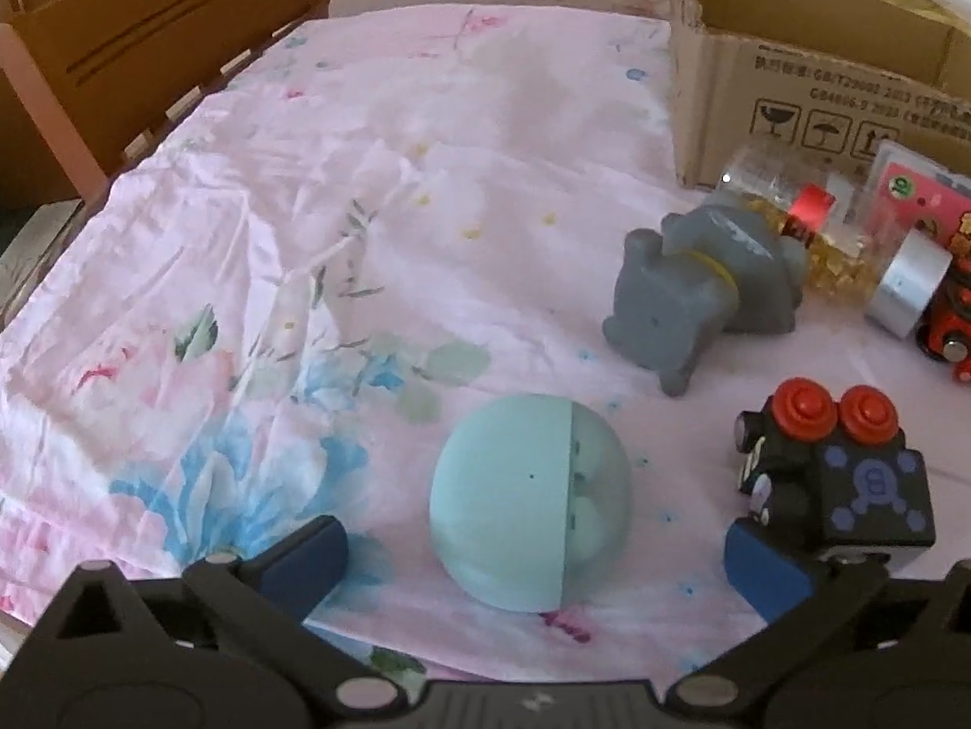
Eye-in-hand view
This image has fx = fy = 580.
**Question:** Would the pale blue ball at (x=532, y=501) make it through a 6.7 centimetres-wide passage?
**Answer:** yes

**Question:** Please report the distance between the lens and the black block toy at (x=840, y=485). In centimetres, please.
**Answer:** Around 13.0 centimetres.

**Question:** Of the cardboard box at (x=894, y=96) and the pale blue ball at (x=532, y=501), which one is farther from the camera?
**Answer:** That would be the cardboard box.

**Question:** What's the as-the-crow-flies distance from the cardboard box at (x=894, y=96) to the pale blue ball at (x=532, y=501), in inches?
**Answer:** Around 8.6 inches.

